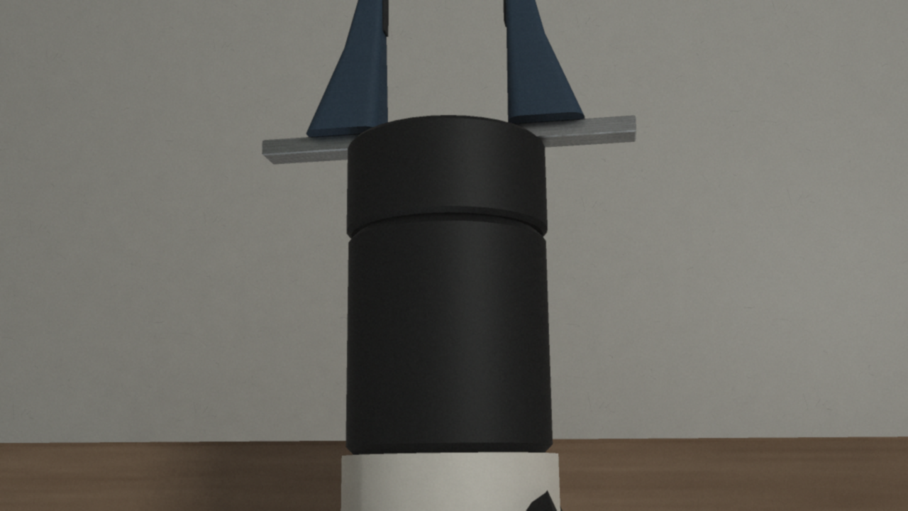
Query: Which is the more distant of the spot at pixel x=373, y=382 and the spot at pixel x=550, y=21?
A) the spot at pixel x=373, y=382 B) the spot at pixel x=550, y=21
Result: B
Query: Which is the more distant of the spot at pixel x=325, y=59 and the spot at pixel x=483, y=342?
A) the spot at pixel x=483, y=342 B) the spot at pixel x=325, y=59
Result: B
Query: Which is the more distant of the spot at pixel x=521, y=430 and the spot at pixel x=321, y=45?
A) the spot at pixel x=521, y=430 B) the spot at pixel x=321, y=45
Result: B
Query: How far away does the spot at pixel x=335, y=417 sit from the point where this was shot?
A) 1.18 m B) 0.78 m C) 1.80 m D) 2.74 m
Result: A
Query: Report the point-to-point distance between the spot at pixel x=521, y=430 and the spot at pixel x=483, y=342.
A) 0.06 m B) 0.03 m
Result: B
